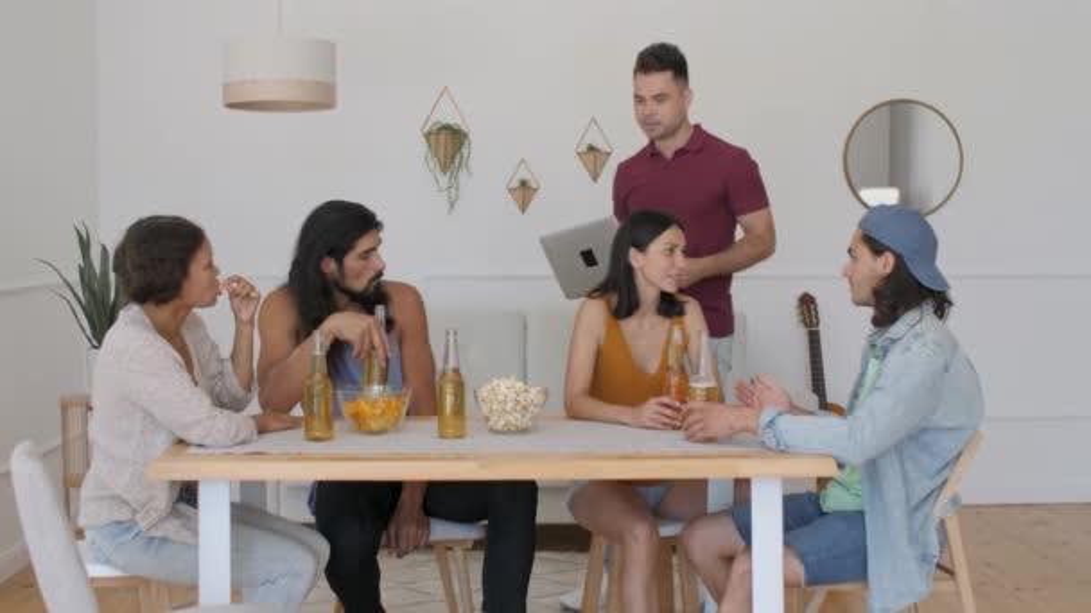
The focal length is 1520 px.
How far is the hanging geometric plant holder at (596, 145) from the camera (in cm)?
573.4
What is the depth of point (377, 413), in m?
3.004
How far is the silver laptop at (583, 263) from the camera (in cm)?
418.4
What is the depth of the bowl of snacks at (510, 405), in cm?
299.8
